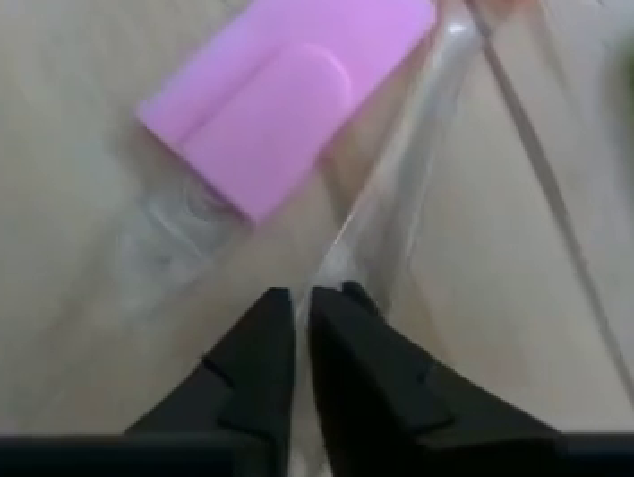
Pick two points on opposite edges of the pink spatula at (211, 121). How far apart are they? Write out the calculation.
Physical span ≈ 3.0 cm
Opposite edges: (168, 78), (287, 197)
Apparent span = √((287 − 168)² + (197 − 78)²) = 168 px
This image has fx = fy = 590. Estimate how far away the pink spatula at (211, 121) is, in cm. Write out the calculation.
Depth = focal length × physical span ÷ apparent span = 590 × 3.0 ÷ 168 = 10.5 cm
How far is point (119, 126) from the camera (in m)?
0.105
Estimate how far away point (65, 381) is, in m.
0.099
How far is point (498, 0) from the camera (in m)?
0.114
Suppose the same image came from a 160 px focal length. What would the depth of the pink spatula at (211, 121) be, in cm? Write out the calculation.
Depth = focal length × physical span ÷ apparent span = 160 × 3.0 ÷ 168 = 2.9 cm
